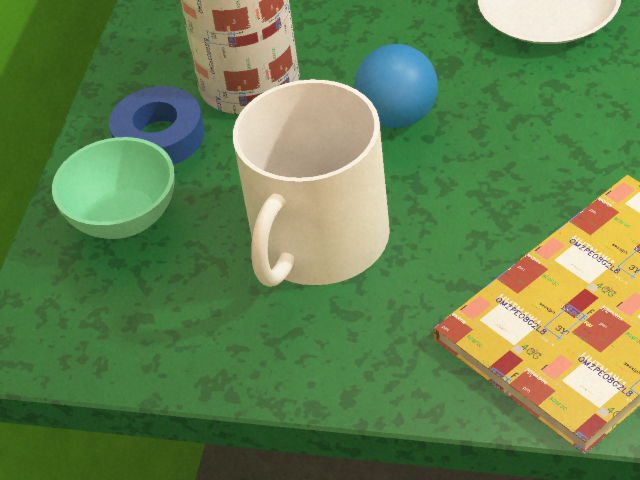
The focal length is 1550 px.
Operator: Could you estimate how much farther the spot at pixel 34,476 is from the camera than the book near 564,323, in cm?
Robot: 50.4 cm.
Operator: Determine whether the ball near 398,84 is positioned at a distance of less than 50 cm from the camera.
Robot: No.
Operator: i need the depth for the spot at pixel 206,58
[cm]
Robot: 107.7 cm.
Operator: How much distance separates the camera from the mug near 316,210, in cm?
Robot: 94.6 cm.
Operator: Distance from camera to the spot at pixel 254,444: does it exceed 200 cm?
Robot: No.
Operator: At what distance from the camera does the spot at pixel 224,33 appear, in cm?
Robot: 105.1 cm.
